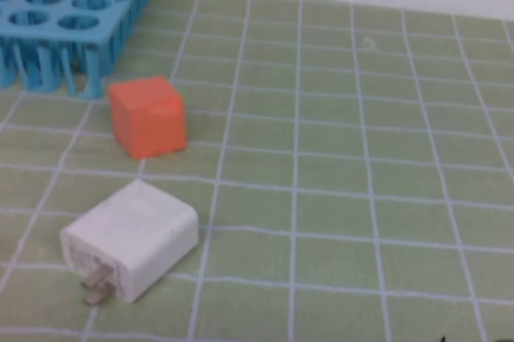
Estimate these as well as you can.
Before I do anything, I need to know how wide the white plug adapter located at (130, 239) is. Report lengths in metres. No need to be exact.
The white plug adapter located at (130, 239) measures 0.06 m across.

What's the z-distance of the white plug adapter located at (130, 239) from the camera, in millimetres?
Measured from the camera, the white plug adapter located at (130, 239) is 306 mm away.

